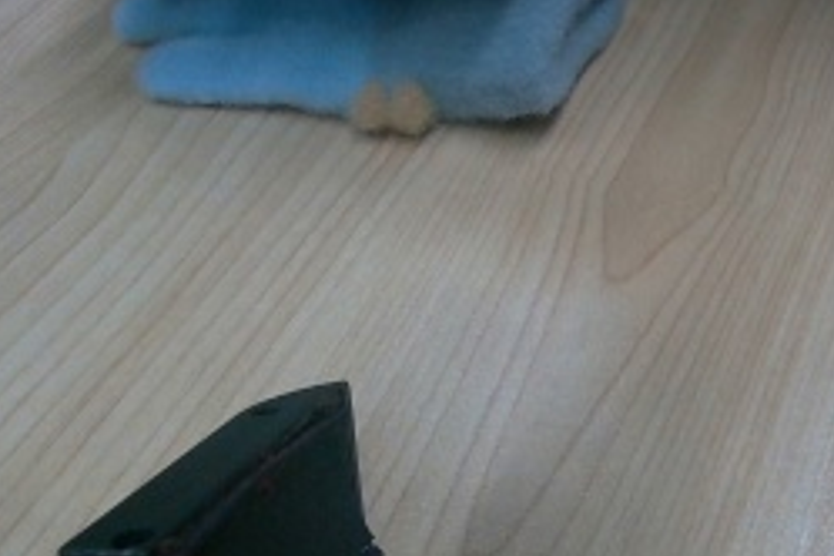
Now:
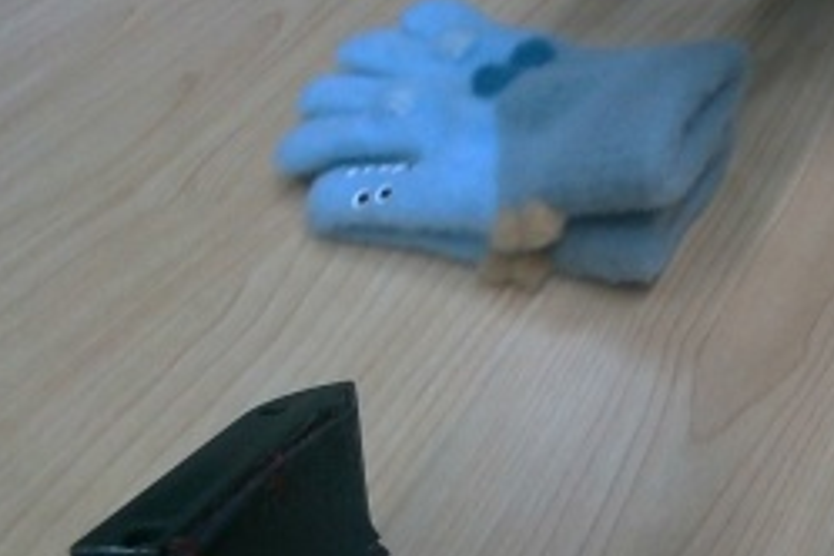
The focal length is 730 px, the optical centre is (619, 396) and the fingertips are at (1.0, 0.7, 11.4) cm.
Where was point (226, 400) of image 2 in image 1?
[42, 284]
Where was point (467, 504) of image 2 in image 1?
[351, 368]
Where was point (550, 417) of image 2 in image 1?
[444, 269]
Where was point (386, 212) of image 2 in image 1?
[238, 87]
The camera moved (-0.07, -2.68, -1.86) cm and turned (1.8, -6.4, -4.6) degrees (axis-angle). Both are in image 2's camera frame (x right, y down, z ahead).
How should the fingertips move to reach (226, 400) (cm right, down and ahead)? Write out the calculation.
Same point in image 1: (42, 284)
Lens distortion: small
With the camera's turn undone = (42, 284) rotated by (-1.8, 6.4, 4.6) degrees = (175, 276)
Parallax in y = 276 - 400 = -124 px
Pixels from centre = 276 - 396 = -120 px
Depth = (focal length × move down - pixels from centre × move ahead) / parallax = (730 × (-2.68) - (-120) × (-1.86)) / (-124) = (-1956.4 - 223.2) / (-124) = -2179.6 / (-124) = 17.6 cm
Right of the camera = (x - centre x) × depth / focal length = (226 - 619) × 17.6 / 730 = -9.5 cm
Down from the camera = (y - centre y) × depth / focal length = (400 - 396) × 17.6 / 730 = 0.1 cm
Offset = (right, down, depth) - fingertips = (-9.5, 0.1, 17.6) - (1.0, 0.7, 11.4) = (-10.5, -0.6, 6.2) cm
Between the fingers? no
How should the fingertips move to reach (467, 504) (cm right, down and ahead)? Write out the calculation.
Same point in image 1: (351, 368)
Lens distortion: small
With the camera's turn undone = (351, 368) rotated by (-1.8, 6.4, 4.6) degrees = (442, 374)
Parallax in y = 374 - 504 = -130 px
Pixels from centre = 374 - 396 = -22 px
Depth = (focal length × move down - pixels from centre × move ahead) / parallax = (730 × (-2.68) - (-22) × (-1.86)) / (-130) = (-1956.4 - 40.92) / (-130) = -1997.32 / (-130) = 15.4 cm
Right of the camera = (x - centre x) × depth / focal length = (467 - 619) × 15.4 / 730 = -3.2 cm
Down from the camera = (y - centre y) × depth / focal length = (504 - 396) × 15.4 / 730 = 2.3 cm
Offset = (right, down, depth) - fingertips = (-3.2, 2.3, 15.4) - (1.0, 0.7, 11.4) = (-4.2, 1.6, 4.0) cm
Between the fingers? no
